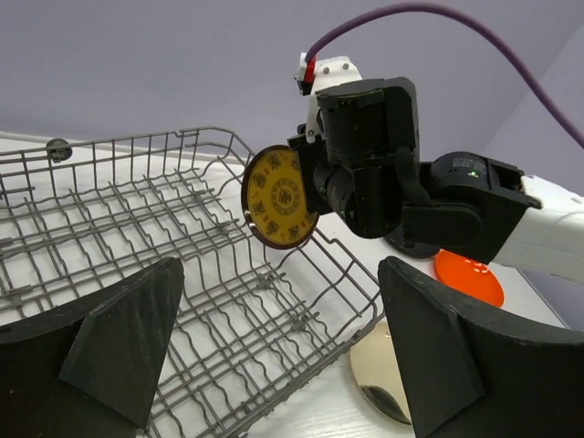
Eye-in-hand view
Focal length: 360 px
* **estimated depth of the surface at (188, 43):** 59 centimeters
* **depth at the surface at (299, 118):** 75 centimeters
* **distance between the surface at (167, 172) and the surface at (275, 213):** 28 centimeters
